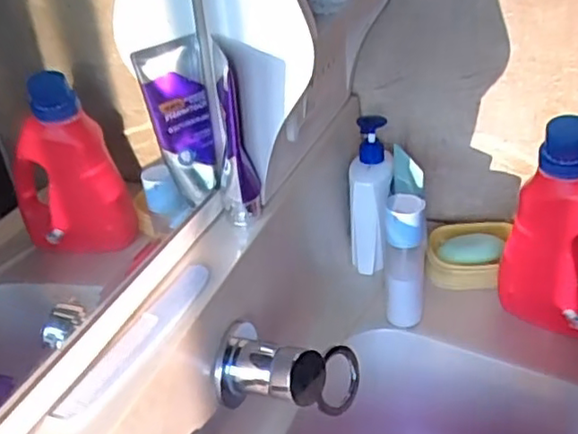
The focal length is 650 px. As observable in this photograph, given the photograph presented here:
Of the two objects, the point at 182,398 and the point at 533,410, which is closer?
the point at 182,398

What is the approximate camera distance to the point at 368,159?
2.514 ft

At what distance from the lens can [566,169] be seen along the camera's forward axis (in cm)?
59.7

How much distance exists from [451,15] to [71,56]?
492mm

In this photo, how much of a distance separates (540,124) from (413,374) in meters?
0.328

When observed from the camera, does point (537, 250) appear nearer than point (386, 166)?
Yes

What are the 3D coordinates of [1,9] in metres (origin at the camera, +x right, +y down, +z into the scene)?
(-0.366, -0.266, 0.884)

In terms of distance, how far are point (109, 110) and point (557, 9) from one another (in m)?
0.594

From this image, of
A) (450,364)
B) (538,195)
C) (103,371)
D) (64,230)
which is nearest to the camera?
(103,371)

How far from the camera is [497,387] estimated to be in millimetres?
706

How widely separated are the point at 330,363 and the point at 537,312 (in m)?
0.290

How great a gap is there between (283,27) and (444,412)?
1.579ft

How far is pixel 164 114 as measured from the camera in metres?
0.542

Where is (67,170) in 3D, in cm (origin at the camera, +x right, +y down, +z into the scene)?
(-26.2, -5.5, 81.2)

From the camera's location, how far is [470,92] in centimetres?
75.7

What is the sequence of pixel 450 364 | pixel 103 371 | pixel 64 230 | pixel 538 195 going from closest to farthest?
pixel 103 371, pixel 538 195, pixel 450 364, pixel 64 230

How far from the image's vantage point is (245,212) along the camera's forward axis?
584 mm

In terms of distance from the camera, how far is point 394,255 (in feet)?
2.267

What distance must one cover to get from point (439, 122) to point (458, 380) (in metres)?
0.309

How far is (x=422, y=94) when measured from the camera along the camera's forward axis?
778 mm

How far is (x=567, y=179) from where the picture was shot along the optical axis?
1.991ft

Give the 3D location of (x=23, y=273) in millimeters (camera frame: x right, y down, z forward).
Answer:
(-340, 73, 880)
